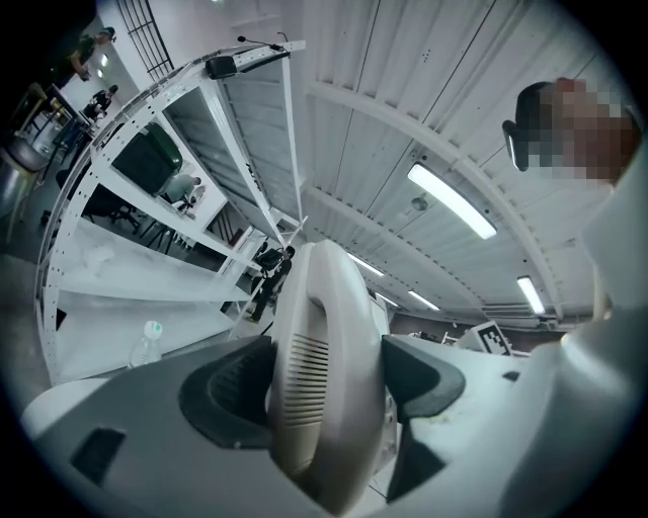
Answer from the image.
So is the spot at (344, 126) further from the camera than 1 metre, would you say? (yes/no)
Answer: Yes.
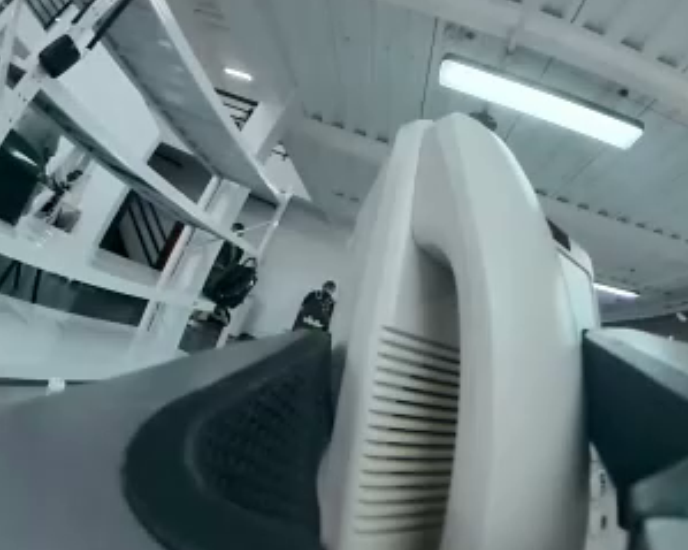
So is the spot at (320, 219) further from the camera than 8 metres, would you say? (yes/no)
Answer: No.
